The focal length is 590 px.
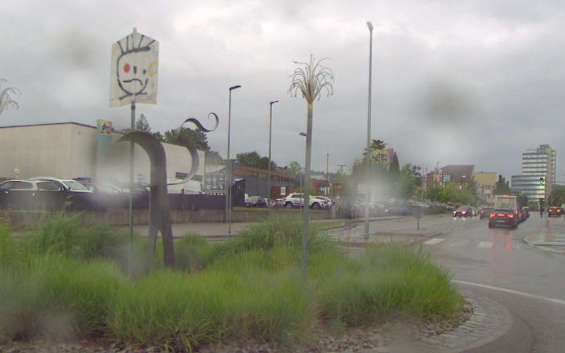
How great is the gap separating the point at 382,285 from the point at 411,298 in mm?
356

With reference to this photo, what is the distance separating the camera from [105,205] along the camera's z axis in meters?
27.2

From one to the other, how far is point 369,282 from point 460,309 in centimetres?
137

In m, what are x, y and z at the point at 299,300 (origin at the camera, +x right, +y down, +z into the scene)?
(0.14, 1.11, 5.55)

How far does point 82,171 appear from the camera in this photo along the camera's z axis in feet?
161

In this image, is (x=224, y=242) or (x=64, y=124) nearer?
(x=224, y=242)

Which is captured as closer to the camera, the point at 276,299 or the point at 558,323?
the point at 276,299

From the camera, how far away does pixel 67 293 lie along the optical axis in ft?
16.8

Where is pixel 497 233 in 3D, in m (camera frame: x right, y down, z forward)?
(15.75, 4.13, 46.77)

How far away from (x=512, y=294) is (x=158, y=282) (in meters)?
6.68

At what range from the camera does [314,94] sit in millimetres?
7512

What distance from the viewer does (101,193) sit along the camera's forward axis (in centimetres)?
2711

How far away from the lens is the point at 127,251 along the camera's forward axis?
9104mm

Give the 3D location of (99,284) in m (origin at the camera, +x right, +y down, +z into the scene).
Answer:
(-1.72, 0.97, 5.35)

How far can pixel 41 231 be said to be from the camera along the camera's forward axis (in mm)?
9493

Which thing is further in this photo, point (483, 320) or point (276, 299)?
point (483, 320)

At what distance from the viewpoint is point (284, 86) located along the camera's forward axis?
7.37 m

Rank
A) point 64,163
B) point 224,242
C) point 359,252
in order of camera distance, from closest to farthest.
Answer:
point 359,252 < point 224,242 < point 64,163

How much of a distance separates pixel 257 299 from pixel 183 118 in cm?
542

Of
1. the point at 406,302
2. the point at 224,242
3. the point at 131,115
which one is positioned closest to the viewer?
the point at 406,302

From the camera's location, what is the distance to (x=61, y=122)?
4782 cm

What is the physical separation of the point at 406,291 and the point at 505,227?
42945 millimetres

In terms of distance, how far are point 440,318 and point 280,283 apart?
220 centimetres
